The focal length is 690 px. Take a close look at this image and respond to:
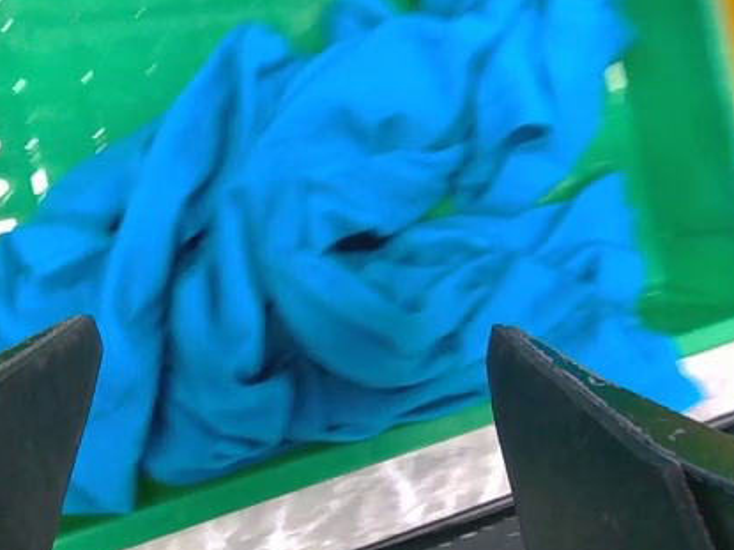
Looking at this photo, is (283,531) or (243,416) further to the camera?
(283,531)

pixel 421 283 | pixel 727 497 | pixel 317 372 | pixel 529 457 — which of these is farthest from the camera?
pixel 421 283

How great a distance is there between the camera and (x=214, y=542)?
30.2 cm

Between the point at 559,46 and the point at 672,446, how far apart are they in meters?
0.268

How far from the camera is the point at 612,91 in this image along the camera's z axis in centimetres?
38.9

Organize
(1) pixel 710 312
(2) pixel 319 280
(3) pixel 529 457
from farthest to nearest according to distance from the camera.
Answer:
1. (1) pixel 710 312
2. (2) pixel 319 280
3. (3) pixel 529 457

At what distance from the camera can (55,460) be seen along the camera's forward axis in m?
0.123

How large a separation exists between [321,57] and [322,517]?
20.4cm

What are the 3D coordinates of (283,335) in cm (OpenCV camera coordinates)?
(-3.2, 2.3, 26.1)

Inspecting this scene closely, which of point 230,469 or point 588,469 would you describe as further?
point 230,469

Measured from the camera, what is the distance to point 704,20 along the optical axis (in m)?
0.342

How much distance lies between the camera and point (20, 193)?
272 mm

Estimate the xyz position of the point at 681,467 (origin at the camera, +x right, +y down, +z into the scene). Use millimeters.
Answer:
(34, 21, 77)

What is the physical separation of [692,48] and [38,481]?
0.354m

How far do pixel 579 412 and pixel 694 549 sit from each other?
0.101ft

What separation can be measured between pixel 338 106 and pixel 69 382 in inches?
6.57

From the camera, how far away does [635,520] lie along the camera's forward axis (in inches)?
3.29

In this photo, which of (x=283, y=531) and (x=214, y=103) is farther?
(x=283, y=531)

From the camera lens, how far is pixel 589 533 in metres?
0.097

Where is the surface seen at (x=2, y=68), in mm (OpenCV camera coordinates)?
(-149, -85, 270)

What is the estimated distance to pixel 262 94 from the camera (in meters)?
0.262

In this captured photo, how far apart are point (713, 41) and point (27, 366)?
346 millimetres

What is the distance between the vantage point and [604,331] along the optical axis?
0.934 feet
